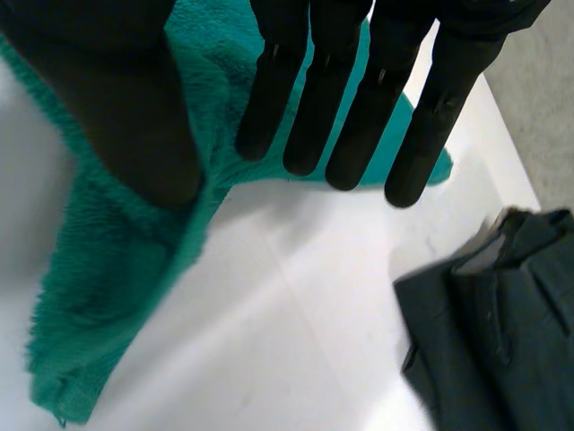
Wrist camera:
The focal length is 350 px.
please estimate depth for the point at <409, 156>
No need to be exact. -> ~12 cm
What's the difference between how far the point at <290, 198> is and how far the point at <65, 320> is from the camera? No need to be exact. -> ~9 cm
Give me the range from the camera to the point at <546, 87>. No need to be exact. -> ~52 cm
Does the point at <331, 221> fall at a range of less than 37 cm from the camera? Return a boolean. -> True
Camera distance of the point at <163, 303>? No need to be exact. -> ~15 cm
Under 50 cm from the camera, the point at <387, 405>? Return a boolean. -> True
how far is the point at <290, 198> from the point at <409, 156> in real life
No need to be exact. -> ~10 cm
